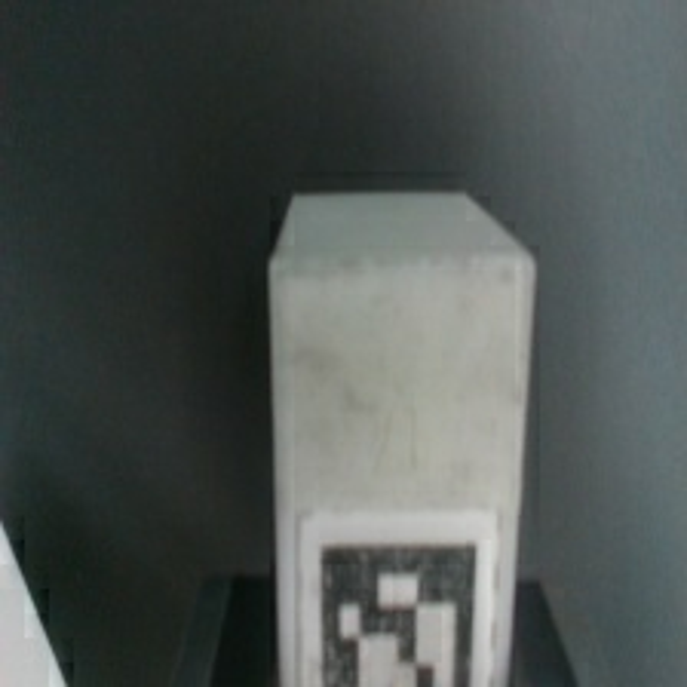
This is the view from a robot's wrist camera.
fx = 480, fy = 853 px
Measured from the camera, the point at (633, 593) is 0.11 metres away.
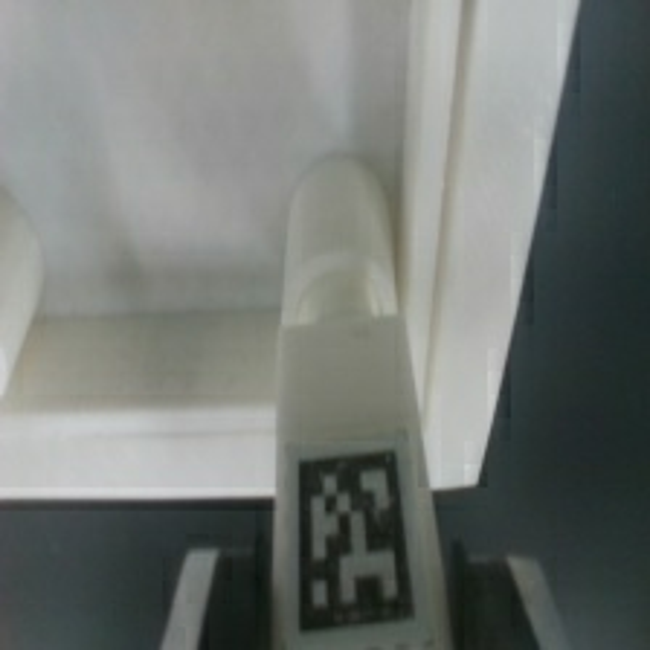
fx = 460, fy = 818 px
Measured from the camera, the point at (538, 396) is 0.19 metres away.
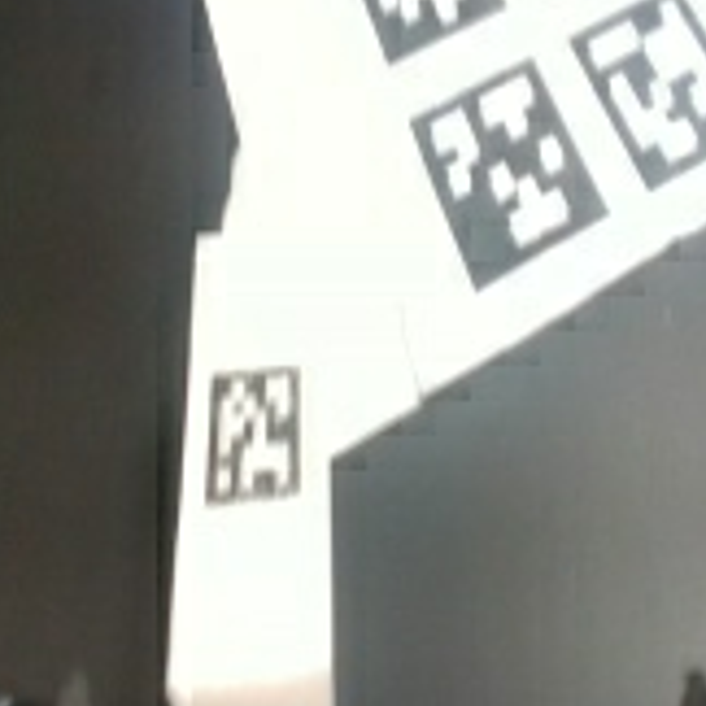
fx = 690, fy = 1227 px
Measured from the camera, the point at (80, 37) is 0.25 metres away.
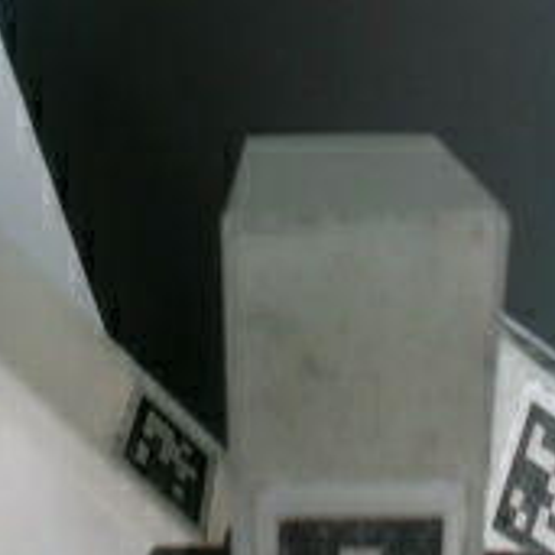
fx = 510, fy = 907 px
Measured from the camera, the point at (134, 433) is 0.12 metres away.
